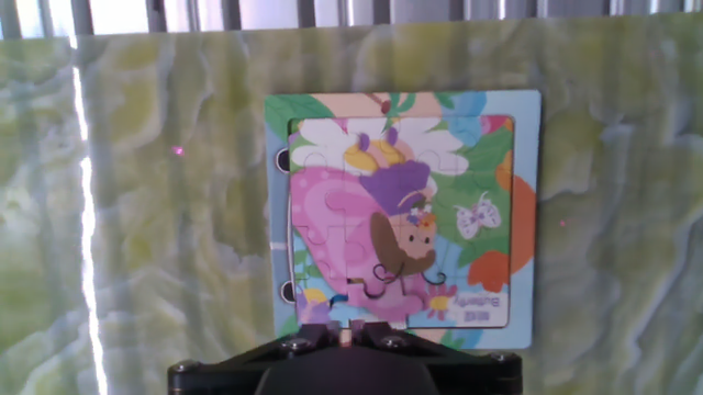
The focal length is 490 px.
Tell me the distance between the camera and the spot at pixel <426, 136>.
approx. 274 millimeters
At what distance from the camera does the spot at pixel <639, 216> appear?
approx. 282 millimeters
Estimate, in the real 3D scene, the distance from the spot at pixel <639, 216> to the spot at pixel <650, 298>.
approx. 50 millimeters
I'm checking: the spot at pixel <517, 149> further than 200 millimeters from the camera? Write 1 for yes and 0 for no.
1
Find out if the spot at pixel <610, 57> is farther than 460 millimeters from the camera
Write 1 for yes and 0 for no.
0
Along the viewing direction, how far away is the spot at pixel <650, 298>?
approx. 289 millimeters
